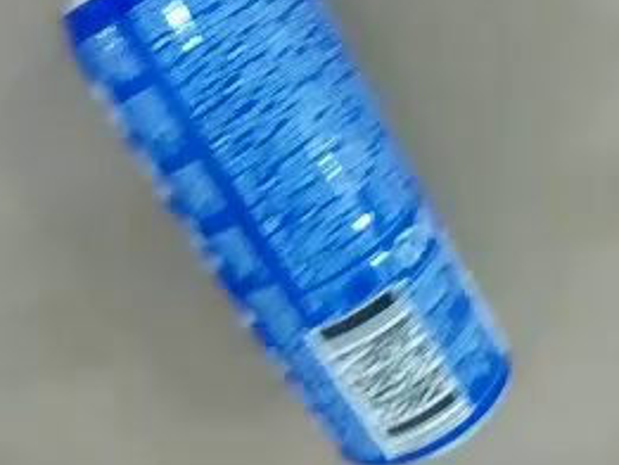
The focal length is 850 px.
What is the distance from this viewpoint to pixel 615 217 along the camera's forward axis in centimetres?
23.3

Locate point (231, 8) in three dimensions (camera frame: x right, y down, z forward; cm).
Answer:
(-1.6, -4.4, 16.4)

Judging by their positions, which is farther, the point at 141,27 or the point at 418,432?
the point at 418,432

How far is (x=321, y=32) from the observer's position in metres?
0.18

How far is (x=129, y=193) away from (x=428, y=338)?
0.285 ft

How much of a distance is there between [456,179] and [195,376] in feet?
0.30

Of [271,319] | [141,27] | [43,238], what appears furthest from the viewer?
[43,238]

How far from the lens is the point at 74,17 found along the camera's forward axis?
0.17 metres

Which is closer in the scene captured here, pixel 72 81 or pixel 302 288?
pixel 302 288

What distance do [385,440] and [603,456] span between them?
10.6cm

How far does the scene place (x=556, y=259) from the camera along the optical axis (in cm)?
23.7

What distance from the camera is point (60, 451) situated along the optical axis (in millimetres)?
244

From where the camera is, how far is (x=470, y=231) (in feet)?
0.76

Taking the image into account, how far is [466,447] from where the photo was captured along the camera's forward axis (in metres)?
0.26

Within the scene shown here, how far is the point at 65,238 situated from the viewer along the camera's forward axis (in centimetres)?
22.2

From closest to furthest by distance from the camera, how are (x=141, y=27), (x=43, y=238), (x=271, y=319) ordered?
1. (x=141, y=27)
2. (x=271, y=319)
3. (x=43, y=238)

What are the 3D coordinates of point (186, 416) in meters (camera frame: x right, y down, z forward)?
(-0.036, 0.053, 0.243)

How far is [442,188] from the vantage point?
225mm

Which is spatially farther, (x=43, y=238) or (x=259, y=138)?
(x=43, y=238)

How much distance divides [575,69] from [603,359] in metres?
0.09

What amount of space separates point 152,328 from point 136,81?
3.48 inches

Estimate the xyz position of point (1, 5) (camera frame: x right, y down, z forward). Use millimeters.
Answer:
(-78, -56, 199)
